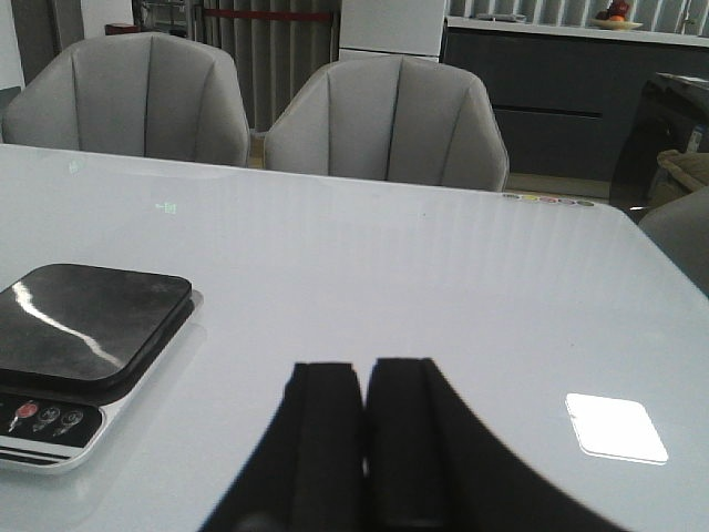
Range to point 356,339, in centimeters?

46.7 cm.

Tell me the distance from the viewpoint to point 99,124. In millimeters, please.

1166 mm.

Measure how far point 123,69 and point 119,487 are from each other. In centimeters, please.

105.9 cm.

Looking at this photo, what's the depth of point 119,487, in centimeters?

31.5 cm.

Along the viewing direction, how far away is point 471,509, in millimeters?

67 mm.

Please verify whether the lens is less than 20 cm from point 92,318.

No.

